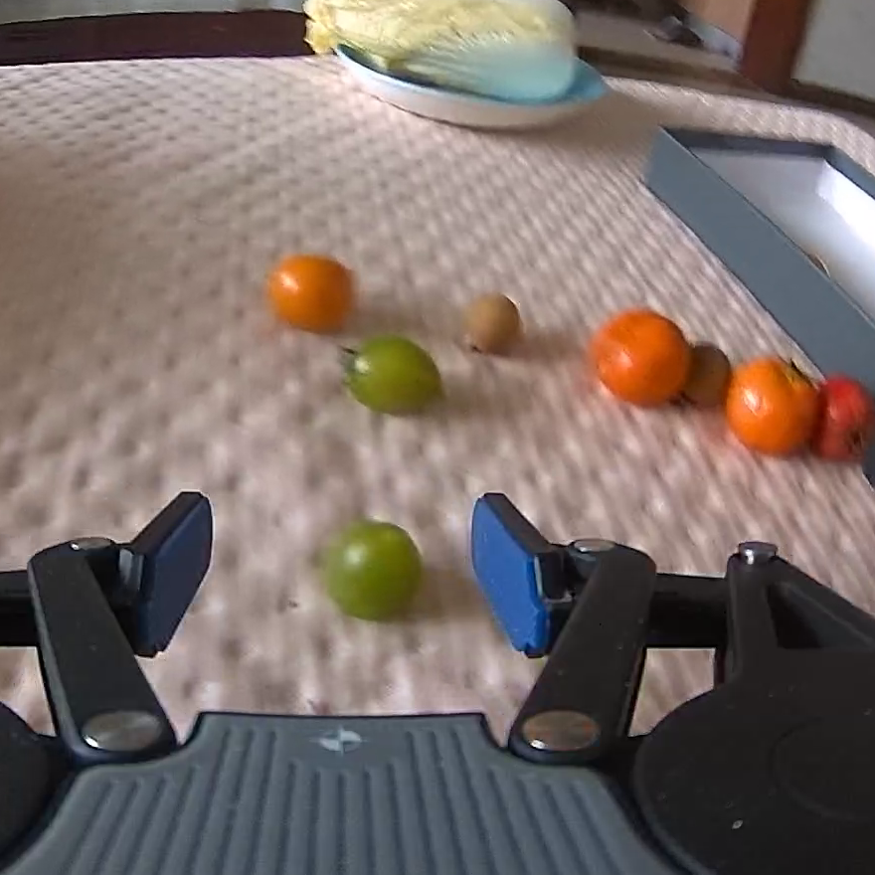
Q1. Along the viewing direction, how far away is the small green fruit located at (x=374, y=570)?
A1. The depth is 0.191 meters.

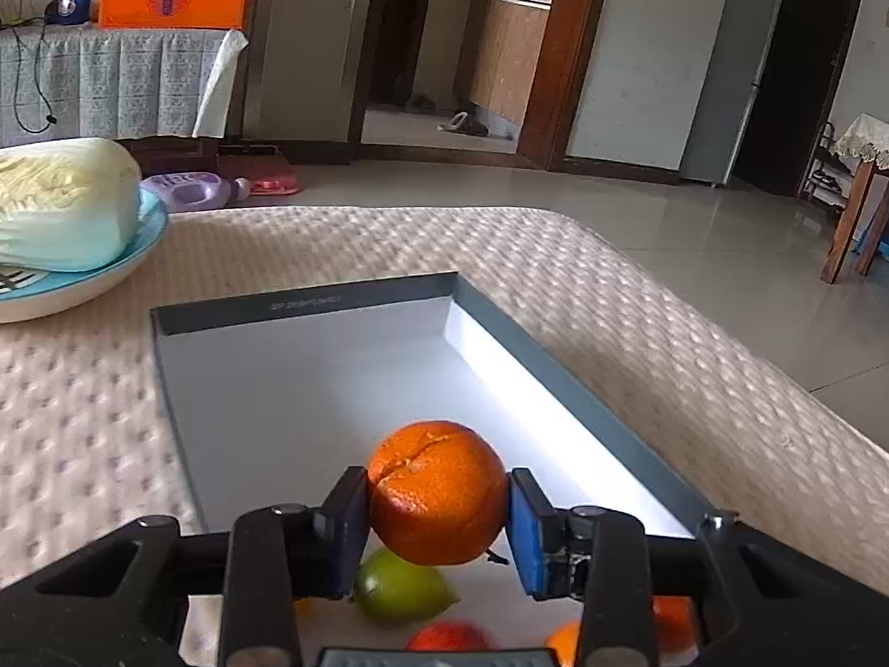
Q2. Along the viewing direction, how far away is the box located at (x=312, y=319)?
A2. The depth is 0.308 meters.

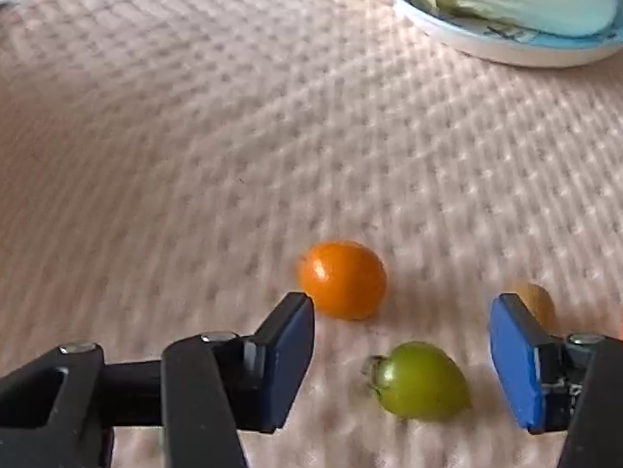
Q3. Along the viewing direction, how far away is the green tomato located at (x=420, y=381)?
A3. The depth is 0.205 meters.

